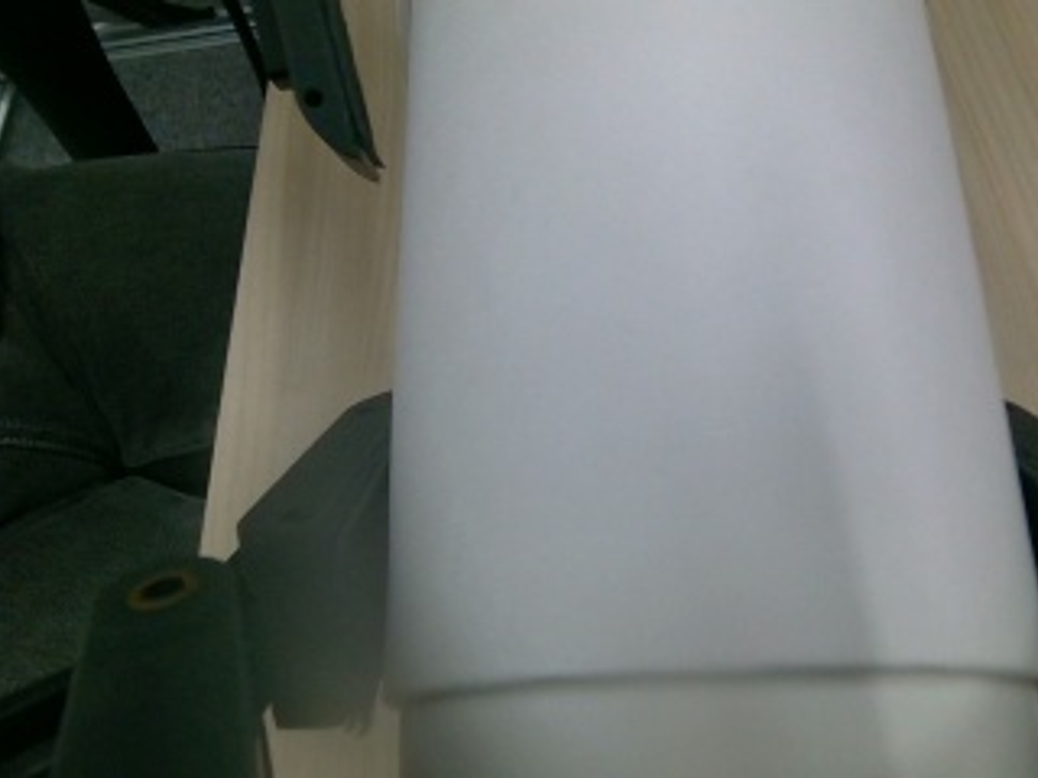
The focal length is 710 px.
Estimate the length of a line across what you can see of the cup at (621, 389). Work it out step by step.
Actual span ≈ 6.5 cm
Endpoints: (394, 389), (1000, 389)
Apparent span = 1000 − 394 = 606 px
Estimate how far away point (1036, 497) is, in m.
0.075
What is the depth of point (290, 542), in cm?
6.8
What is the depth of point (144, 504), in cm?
35.0
